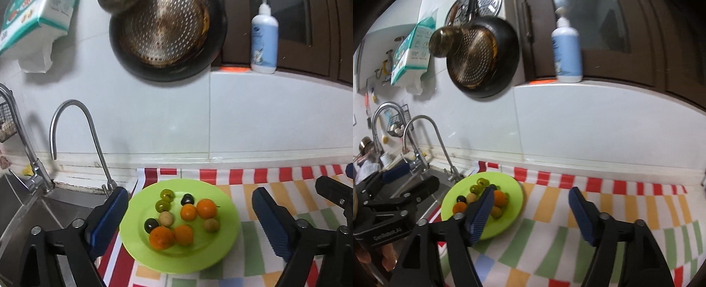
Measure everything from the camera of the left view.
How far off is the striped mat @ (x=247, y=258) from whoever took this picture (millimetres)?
Approx. 213 mm
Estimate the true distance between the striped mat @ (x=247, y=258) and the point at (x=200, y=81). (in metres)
Approx. 0.34 m
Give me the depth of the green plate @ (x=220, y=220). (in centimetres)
Approx. 28 cm
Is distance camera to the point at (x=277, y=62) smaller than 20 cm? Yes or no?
No
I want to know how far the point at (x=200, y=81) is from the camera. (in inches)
Approx. 13 in
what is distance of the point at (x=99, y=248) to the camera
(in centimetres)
Approx. 7 cm
